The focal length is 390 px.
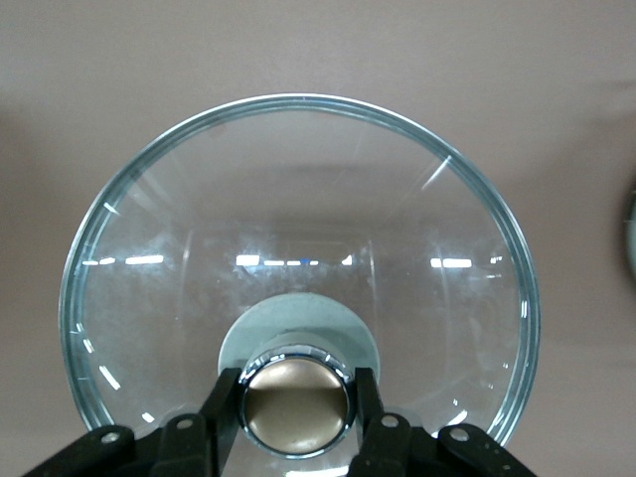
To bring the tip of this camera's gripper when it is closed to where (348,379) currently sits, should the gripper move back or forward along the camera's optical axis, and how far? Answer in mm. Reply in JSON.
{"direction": "back", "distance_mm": 24}

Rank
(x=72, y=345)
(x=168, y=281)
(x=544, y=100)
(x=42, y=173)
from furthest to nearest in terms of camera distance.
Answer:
(x=42, y=173)
(x=544, y=100)
(x=168, y=281)
(x=72, y=345)

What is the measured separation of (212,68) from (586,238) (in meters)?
0.428

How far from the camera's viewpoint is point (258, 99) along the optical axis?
18.2 centimetres

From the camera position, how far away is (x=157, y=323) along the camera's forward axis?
21.9cm

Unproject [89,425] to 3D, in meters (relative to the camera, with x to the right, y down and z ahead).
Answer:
(-0.119, 0.094, 0.197)

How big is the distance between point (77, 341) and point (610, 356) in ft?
1.742

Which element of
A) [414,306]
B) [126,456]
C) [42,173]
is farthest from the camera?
[42,173]

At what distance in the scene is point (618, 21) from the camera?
358mm

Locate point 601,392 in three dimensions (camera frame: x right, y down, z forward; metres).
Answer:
(0.335, 0.178, 0.456)

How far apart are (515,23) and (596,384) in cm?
41.3

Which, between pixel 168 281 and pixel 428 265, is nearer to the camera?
pixel 168 281

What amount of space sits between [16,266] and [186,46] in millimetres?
315

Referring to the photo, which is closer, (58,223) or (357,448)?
(357,448)

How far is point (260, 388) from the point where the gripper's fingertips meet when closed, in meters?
0.031

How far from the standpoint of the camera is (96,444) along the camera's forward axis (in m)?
0.103

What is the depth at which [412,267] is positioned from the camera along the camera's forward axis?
338mm

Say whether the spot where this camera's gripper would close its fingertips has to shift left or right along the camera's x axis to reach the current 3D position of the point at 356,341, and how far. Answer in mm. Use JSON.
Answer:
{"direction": "right", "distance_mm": 26}

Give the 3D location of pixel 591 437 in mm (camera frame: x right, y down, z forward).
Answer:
(335, 241, 473)

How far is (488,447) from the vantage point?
0.100m

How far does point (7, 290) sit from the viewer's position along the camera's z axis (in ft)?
1.457

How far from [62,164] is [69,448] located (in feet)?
1.289

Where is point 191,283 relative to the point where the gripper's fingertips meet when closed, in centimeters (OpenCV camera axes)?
(-6.6, -3.8, 6.1)

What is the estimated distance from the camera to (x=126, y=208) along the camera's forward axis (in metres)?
0.199

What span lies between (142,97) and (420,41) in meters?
0.281

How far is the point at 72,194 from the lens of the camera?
41.3 cm

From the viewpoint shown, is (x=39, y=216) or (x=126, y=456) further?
(x=39, y=216)
